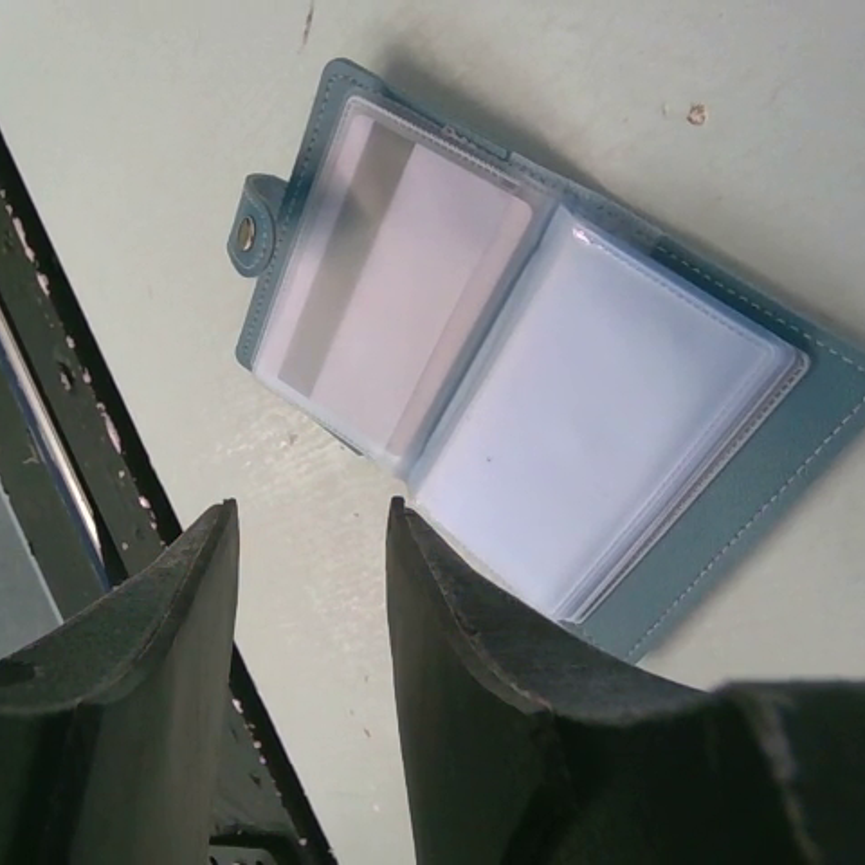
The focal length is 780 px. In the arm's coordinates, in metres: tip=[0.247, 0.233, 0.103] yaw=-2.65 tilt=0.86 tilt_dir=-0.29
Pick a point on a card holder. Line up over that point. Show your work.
Card holder: at (557, 361)
Spot straight below the gripper: (503, 421)
Offset right in the image ≈ 0.013 m
Offset up in the image ≈ 0.019 m
Image right, in the arm's axes = (cos(yaw), sin(yaw)) = (cos(-2.65), sin(-2.65)) = (-0.882, -0.472)
Image up, in the arm's axes = (-sin(yaw), cos(yaw)) = (0.472, -0.882)
Move = offset right * image right + offset up * image up = 0.013 * (-0.882, -0.472) + 0.019 * (0.472, -0.882) = (-0.002, -0.023) m
New position = tip + move = (0.247, 0.233) + (-0.002, -0.023) = (0.245, 0.210) m
Length of the move = sqrt((-0.002)^2 + (-0.023)^2) = 0.023 m
Lined up before the move (within 0.02 m)? 0.023 >= 0.02, so no
